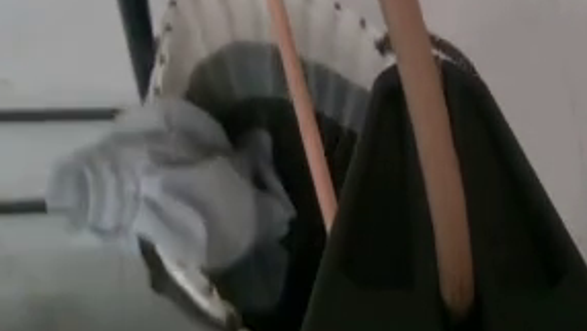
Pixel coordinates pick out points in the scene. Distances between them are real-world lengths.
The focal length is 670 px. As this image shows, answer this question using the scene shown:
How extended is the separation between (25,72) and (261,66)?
44.5 cm

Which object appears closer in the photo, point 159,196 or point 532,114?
point 159,196

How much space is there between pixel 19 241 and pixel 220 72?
43.0cm

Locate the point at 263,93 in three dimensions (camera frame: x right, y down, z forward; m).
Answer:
(-0.040, -0.106, 0.967)

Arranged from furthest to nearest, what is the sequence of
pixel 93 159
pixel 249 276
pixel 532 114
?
1. pixel 532 114
2. pixel 249 276
3. pixel 93 159

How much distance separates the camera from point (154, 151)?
23.48 inches

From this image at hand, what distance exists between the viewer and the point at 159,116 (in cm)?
64.5

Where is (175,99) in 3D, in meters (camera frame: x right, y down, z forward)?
(-0.115, -0.067, 0.673)

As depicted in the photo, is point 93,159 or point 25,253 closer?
point 93,159

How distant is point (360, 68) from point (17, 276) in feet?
2.03

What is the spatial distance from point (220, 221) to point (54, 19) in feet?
2.13

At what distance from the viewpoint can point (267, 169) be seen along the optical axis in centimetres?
99.9

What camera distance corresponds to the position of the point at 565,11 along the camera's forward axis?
127.5cm

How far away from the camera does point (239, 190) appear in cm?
69.9

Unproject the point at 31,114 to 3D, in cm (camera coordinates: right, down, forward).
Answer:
(-40.8, -8.4, 109.1)

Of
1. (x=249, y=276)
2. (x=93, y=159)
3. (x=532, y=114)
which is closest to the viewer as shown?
(x=93, y=159)

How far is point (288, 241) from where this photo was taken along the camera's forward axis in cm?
103.0

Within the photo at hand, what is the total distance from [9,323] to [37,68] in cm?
39.2

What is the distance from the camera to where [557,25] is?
126.4cm

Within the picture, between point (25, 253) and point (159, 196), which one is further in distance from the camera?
point (25, 253)

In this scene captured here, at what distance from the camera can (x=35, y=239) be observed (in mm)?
1060

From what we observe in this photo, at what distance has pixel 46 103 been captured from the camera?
3.601 feet

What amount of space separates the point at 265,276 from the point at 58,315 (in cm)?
31.5
